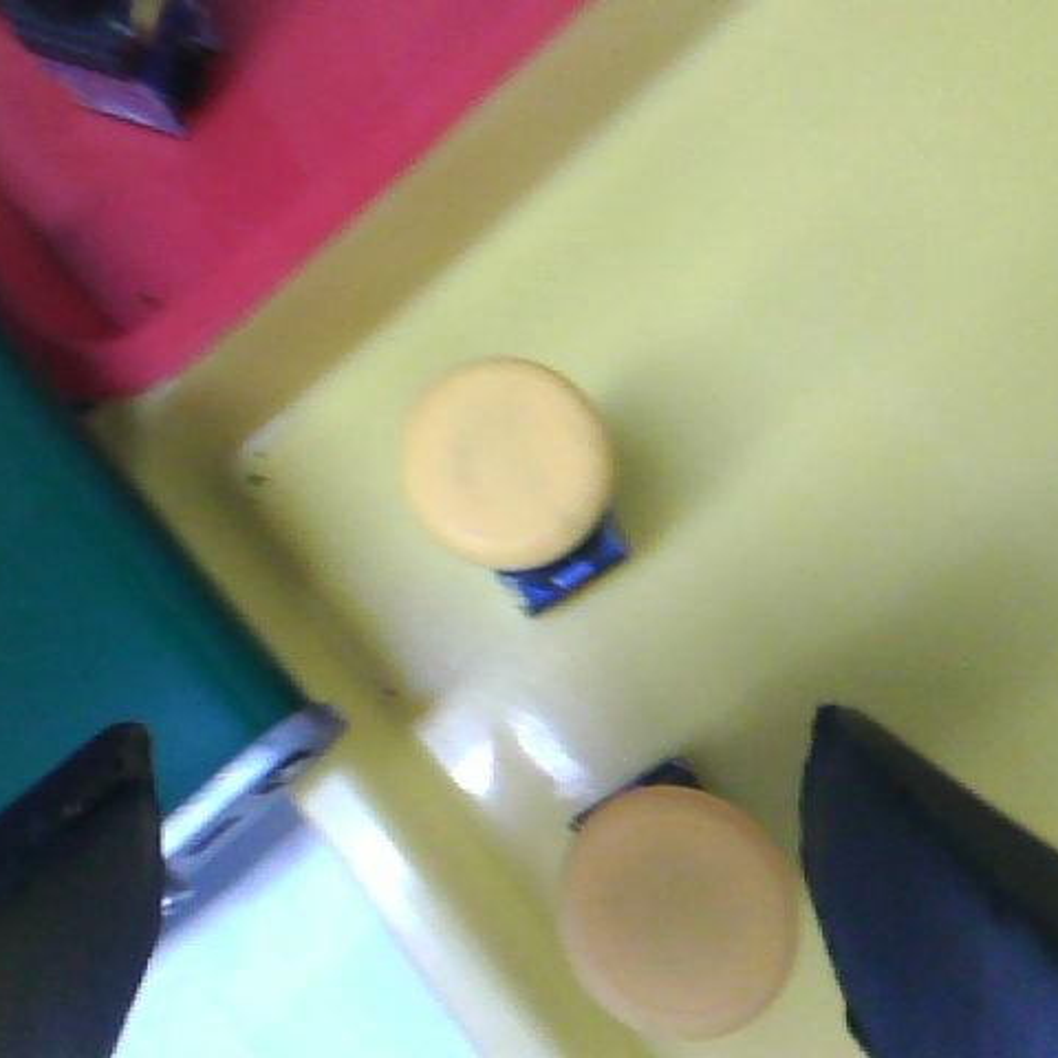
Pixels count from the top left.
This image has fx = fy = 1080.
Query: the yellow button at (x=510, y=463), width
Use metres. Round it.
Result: Maybe 0.04 m.
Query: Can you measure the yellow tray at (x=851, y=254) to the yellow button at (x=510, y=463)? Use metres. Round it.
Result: Estimated: 0.12 m.
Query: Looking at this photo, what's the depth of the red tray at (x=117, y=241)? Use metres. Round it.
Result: That's 0.30 m.
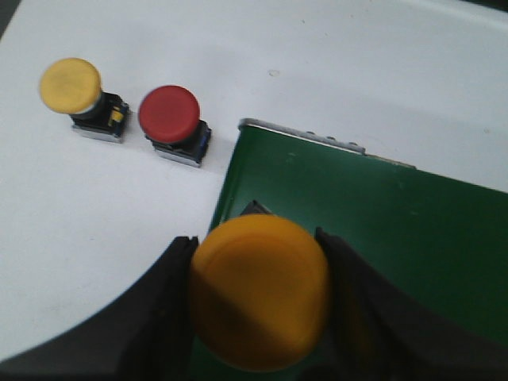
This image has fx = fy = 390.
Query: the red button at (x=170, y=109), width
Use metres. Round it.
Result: Maybe 0.04 m.
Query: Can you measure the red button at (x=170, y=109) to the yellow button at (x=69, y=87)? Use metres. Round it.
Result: Estimated: 0.06 m.
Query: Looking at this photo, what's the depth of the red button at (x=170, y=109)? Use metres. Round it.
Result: That's 0.24 m.
